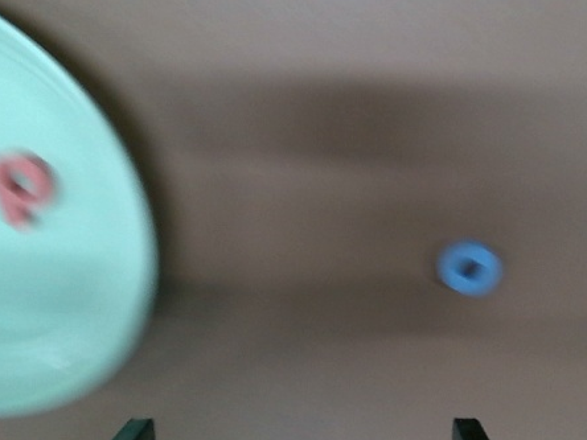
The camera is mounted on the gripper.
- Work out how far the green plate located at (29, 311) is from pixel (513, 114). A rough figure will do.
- About 24 cm.
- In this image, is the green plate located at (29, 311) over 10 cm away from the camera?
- Yes
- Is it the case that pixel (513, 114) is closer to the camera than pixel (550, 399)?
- Yes
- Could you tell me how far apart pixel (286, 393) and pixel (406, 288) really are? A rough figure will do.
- Looks like 9 cm.
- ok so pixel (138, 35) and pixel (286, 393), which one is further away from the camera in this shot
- I'd go with pixel (286, 393).
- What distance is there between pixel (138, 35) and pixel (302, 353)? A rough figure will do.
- The distance is about 17 cm.
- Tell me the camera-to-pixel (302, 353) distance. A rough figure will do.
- Somewhere near 26 cm.
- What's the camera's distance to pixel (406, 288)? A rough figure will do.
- Depth: 24 cm.
